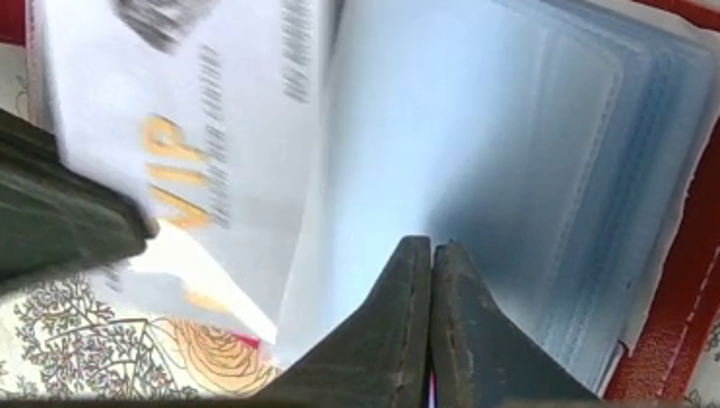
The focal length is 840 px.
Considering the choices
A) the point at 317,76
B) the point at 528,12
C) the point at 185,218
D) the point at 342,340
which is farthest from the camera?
the point at 185,218

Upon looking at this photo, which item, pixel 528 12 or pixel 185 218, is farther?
pixel 185 218

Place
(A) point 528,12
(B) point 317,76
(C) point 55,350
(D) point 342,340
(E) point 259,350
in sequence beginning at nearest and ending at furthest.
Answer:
(D) point 342,340 < (A) point 528,12 < (B) point 317,76 < (E) point 259,350 < (C) point 55,350

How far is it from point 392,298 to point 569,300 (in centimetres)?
4.3

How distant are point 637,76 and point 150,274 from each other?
0.380 feet

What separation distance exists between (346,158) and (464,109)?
1.09 inches

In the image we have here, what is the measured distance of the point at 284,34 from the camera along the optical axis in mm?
157

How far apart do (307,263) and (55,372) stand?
0.121 meters

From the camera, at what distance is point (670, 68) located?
121 mm

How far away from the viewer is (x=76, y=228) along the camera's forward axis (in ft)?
0.573

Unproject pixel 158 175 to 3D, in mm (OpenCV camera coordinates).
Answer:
(-41, -6, 177)

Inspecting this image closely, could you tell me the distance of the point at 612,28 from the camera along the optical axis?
12.6 cm

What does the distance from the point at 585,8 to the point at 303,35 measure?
0.174 ft

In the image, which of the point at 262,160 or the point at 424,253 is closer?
the point at 424,253

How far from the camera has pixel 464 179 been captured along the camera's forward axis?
146 mm

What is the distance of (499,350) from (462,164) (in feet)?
0.190

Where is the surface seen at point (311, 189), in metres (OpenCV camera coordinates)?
(-0.009, -0.003, 0.167)

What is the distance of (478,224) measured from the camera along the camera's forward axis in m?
0.147

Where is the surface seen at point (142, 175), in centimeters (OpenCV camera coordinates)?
(-4.4, -0.6, 17.7)

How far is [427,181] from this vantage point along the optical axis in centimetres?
15.1

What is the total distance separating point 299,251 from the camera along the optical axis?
0.570 feet

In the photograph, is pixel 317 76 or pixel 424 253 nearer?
pixel 424 253

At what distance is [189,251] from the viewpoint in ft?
0.602
